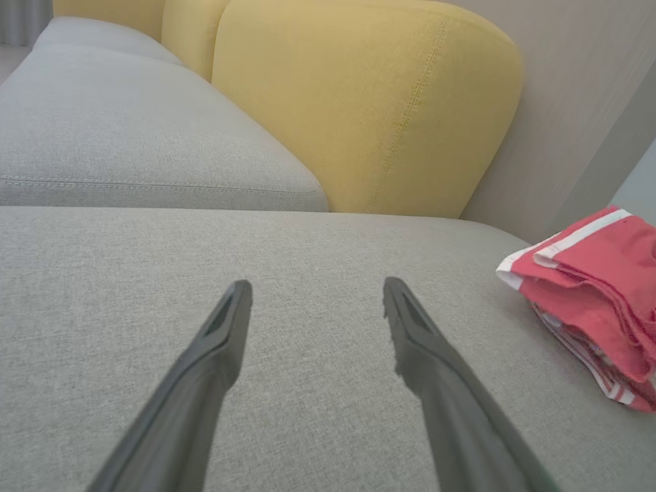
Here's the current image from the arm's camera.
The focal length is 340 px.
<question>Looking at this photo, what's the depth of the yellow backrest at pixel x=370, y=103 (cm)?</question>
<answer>59.7 centimetres.</answer>
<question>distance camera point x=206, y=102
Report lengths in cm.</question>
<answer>80.3 centimetres.</answer>
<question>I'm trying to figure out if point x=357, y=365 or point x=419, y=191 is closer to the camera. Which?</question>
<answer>Point x=357, y=365.</answer>
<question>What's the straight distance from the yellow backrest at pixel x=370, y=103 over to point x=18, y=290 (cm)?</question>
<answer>55.9 centimetres.</answer>
